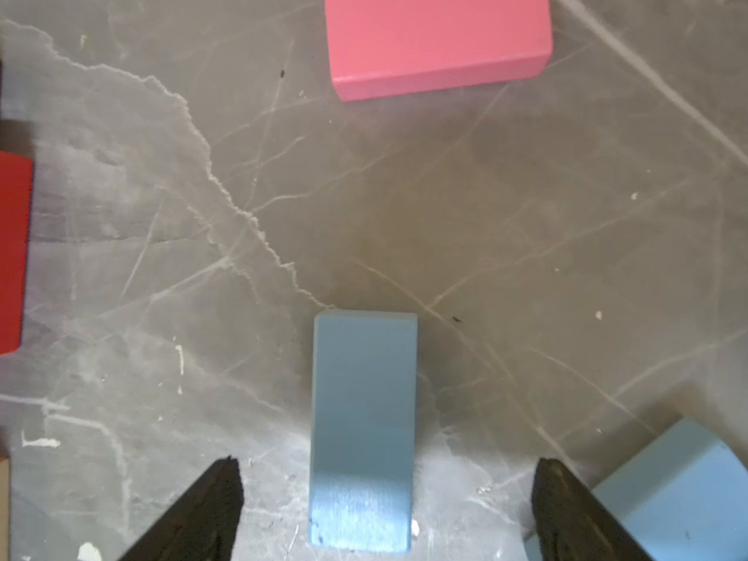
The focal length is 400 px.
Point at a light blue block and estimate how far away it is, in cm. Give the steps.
Pixel: (364, 349)
Opposite edges: (312, 430), (413, 432)
Size in the image = sqrt((413 - 312)^2 + (432 - 430)^2) = 101 px
Physical size ≈ 2.7 cm
Depth = focal length * physical size / size in the image = 400 * 2.7 / 101 = 10.7 cm
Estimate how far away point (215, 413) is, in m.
0.128
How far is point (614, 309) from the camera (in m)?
0.120
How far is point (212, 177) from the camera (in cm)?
12.9
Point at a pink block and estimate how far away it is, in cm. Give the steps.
Pixel: (439, 23)
Opposite edges: (327, 38), (549, 7)
Size in the image = sqrt((549 - 327)^2 + (38 - 7)^2) = 224 px
Physical size ≈ 6.0 cm
Depth = focal length * physical size / size in the image = 400 * 6.0 / 224 = 10.7 cm
